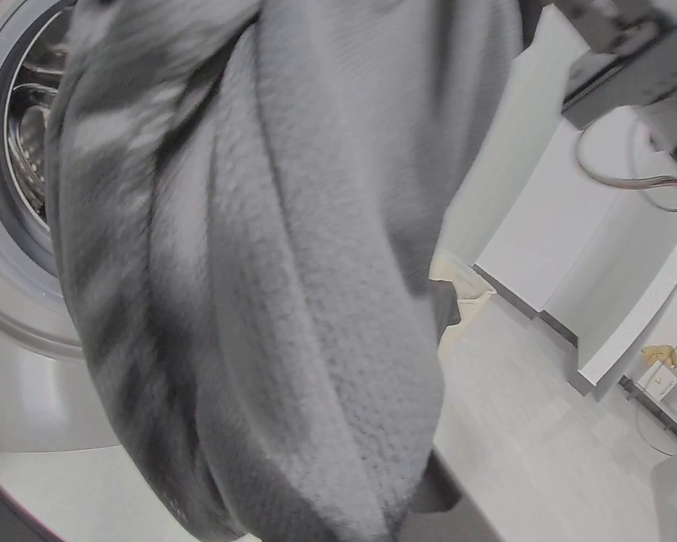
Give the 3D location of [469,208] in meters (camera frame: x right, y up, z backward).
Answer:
(0.863, 0.412, -1.744)

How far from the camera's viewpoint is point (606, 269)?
164.8 centimetres

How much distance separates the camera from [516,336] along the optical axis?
1.576m

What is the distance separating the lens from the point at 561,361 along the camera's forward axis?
154.6cm

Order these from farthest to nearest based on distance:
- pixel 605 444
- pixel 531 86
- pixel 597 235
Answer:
pixel 597 235 → pixel 531 86 → pixel 605 444

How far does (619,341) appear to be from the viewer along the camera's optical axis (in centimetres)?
110.4

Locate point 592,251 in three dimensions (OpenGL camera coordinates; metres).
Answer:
(1.980, 0.129, -1.731)

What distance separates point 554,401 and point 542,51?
193.3cm

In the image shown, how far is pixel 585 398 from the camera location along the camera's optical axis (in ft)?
4.060

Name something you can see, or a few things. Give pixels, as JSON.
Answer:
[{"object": "cloth", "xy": [288, 217]}]

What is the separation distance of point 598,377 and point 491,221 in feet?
4.489

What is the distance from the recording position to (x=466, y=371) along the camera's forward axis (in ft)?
3.415

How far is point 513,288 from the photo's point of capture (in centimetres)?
212.7

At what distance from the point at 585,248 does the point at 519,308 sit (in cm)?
73.7

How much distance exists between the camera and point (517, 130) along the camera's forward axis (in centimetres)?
148.1

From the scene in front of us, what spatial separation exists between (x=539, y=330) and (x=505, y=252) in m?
0.711

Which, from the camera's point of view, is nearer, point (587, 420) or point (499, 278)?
point (587, 420)

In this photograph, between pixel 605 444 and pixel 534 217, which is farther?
pixel 534 217
